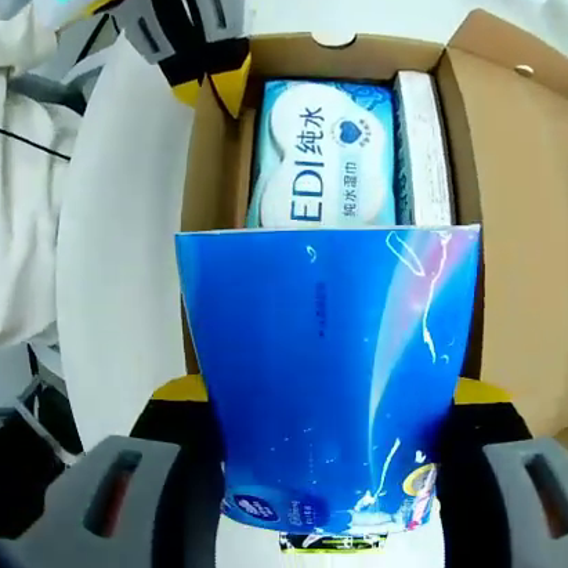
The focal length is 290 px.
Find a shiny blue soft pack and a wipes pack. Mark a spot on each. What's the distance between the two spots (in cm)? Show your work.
Shiny blue soft pack: at (332, 332), depth ~ 7.6 cm
Wipes pack: at (322, 155), depth ~ 16.6 cm
Gap across the image ~ 7.7 cm
Depth gap = 16.6 - 7.6 = 9.0 cm
Distance = sqrt(gap across the image**2 + depth gap**2) = sqrt(7.7**2 + 9.0**2) = 11.8 cm
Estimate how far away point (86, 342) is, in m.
0.211
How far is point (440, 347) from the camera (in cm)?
7.5
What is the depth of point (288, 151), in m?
0.166
